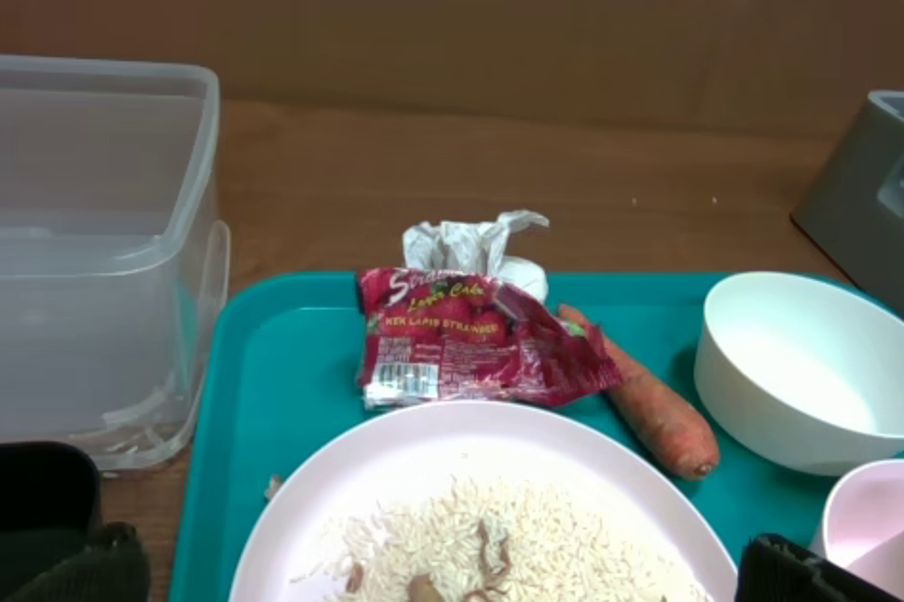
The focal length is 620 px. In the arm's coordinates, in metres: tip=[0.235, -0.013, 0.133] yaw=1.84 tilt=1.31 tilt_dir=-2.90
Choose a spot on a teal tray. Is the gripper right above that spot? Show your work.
Teal tray: at (287, 337)
Going straight down, the gripper lands: below the picture
Error right in the picture ≈ -0.069 m
Error up in the picture ≈ 0.202 m
Picture right, in the arm's axes = (cos(yaw), sin(yaw)) = (cos(1.84), sin(1.84)) = (-0.266, 0.964)
Picture up, in the arm's axes = (-sin(yaw), cos(yaw)) = (-0.964, -0.266)
Move = error right · picture right + error up · picture up = -0.069 · (-0.266, 0.964) + 0.202 · (-0.964, -0.266) = (-0.176, -0.120) m
New position = tip + move = (0.235, -0.013) + (-0.176, -0.120) = (0.059, -0.133) m
Length of the move = √((-0.176)² + (-0.120)²) = 0.213 m
Lined up (within 0.02 m)? 0.213 ≥ 0.02, so no
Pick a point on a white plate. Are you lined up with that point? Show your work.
White plate: at (425, 444)
Going straight down, the gripper lands: below the picture
Error right in the picture ≈ 0.006 m
Error up in the picture ≈ 0.125 m
Picture right, in the arm's axes = (cos(yaw), sin(yaw)) = (cos(1.84), sin(1.84)) = (-0.266, 0.964)
Picture up, in the arm's axes = (-sin(yaw), cos(yaw)) = (-0.964, -0.266)
Move = error right · picture right + error up · picture up = 0.006 · (-0.266, 0.964) + 0.125 · (-0.964, -0.266) = (-0.122, -0.027) m
New position = tip + move = (0.235, -0.013) + (-0.122, -0.027) = (0.113, -0.040) m
Length of the move = √((-0.122)² + (-0.027)²) = 0.125 m
Lined up (within 0.02 m)? 0.125 ≥ 0.02, so no
